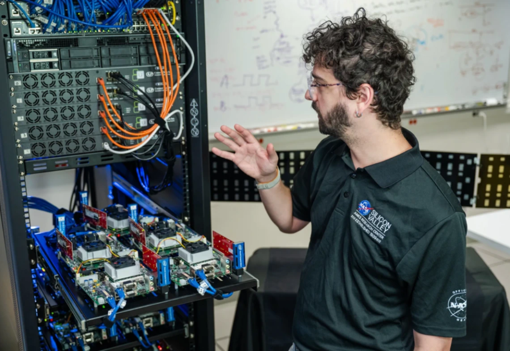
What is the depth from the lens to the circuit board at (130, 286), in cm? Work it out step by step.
Edge pixels: (76, 284), (155, 280)
Real size across the view ≈ 20.7 cm
Size in the image = √((155 − 76)² + (284 − 280)²) = 79 px
Focal length ≈ 540 px
Distance = focal length × real size / size in the image = 540 × 20.7 / 79 = 141.5 cm
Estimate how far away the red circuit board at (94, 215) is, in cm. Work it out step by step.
Edge pixels: (83, 205), (106, 229)
Real size across the view ≈ 11.5 cm
Size in the image = √((106 − 83)² + (229 − 205)²) = 33 px
Distance = focal length × real size / size in the image = 540 × 11.5 / 33 = 188.2 cm
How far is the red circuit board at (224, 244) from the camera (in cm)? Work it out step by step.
Edge pixels: (212, 230), (232, 259)
Real size across the view ≈ 10.0 cm
Size in the image = √((232 − 212)² + (259 − 230)²) = 35 px
Distance = focal length × real size / size in the image = 540 × 10.0 / 35 = 154.3 cm
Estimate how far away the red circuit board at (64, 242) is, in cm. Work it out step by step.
Edge pixels: (56, 228), (72, 260)
Real size across the view ≈ 10.4 cm
Size in the image = √((72 − 56)² + (260 − 228)²) = 36 px
Distance = focal length × real size / size in the image = 540 × 10.4 / 36 = 156.0 cm
